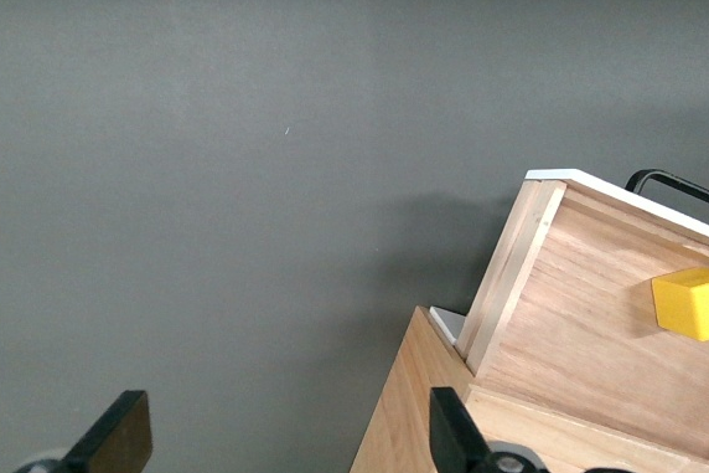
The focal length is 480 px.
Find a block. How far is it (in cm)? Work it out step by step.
Location: (683, 294)
Endpoints: (683, 271), (683, 334)
Size in the image = 334 - 271 = 63 px
Actual size ≈ 5.7 cm
Distance from the camera = focal length · actual size / size in the image = 480 · 5.7 / 63 = 43.4 cm
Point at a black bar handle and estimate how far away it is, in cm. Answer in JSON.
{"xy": [642, 176], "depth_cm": 41.5}
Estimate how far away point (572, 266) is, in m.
0.452
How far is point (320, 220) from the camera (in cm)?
55.9
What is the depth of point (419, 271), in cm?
57.1
